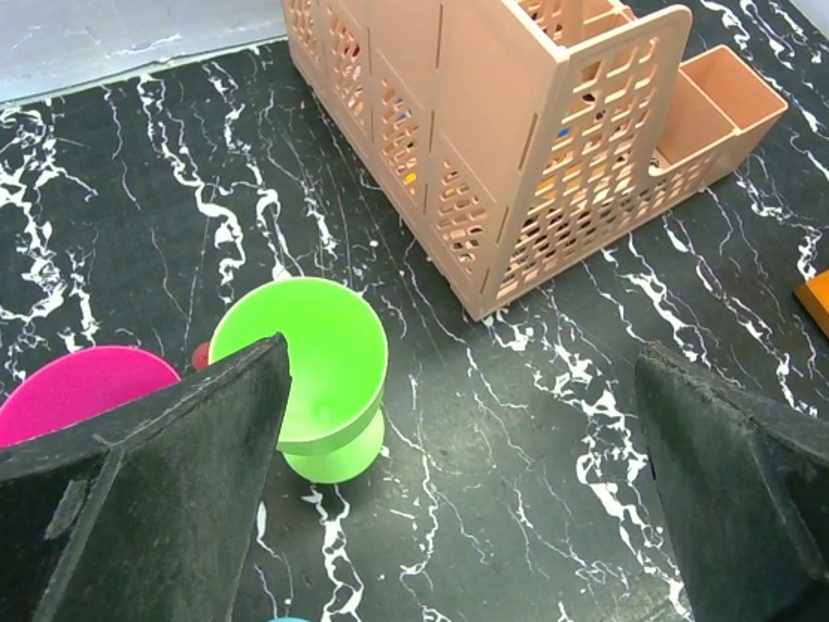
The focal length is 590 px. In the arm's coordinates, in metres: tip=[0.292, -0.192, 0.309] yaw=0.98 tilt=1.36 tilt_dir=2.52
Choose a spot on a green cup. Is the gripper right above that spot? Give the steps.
Green cup: pixel (273, 308)
Spot straight below the gripper: (407, 504)
Offset right in the picture ≈ -0.079 m
Offset up in the picture ≈ 0.073 m
Picture right, in the arm's axes = (cos(yaw), sin(yaw)) = (cos(0.98), sin(0.98)) = (0.557, 0.830)
Picture up, in the arm's axes = (-sin(yaw), cos(yaw)) = (-0.830, 0.557)
Move = offset right × picture right + offset up × picture up = -0.079 × (0.557, 0.830) + 0.073 × (-0.830, 0.557) = (-0.105, -0.025) m
Goal = tip + move = (0.292, -0.192) + (-0.105, -0.025) = (0.187, -0.217) m
Length of the move = √((-0.105)² + (-0.025)²) = 0.108 m
Lined up (within 0.02 m)? 0.108 ≥ 0.02, so no
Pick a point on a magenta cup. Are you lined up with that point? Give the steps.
Magenta cup: pixel (91, 382)
Spot straight below the gripper: (407, 504)
Offset right in the picture ≈ -0.157 m
Offset up in the picture ≈ 0.032 m
Picture right, in the arm's axes = (cos(yaw), sin(yaw)) = (cos(0.98), sin(0.98)) = (0.557, 0.830)
Picture up, in the arm's axes = (-sin(yaw), cos(yaw)) = (-0.830, 0.557)
Move = offset right × picture right + offset up × picture up = -0.157 × (0.557, 0.830) + 0.032 × (-0.830, 0.557) = (-0.114, -0.112) m
Goal = tip + move = (0.292, -0.192) + (-0.114, -0.112) = (0.178, -0.304) m
Length of the move = √((-0.114)² + (-0.112)²) = 0.160 m
Lined up (within 0.02 m)? 0.160 ≥ 0.02, so no
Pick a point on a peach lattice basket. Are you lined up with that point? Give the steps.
Peach lattice basket: pixel (528, 118)
Spot straight below the gripper: (407, 504)
Offset right in the picture ≈ 0.037 m
Offset up in the picture ≈ 0.138 m
Picture right, in the arm's axes = (cos(yaw), sin(yaw)) = (cos(0.98), sin(0.98)) = (0.557, 0.830)
Picture up, in the arm's axes = (-sin(yaw), cos(yaw)) = (-0.830, 0.557)
Move = offset right × picture right + offset up × picture up = 0.037 × (0.557, 0.830) + 0.138 × (-0.830, 0.557) = (-0.094, 0.108) m
Goal = tip + move = (0.292, -0.192) + (-0.094, 0.108) = (0.198, -0.084) m
Length of the move = √((-0.094)² + 0.108²) = 0.143 m
Lined up (within 0.02 m)? 0.143 ≥ 0.02, so no
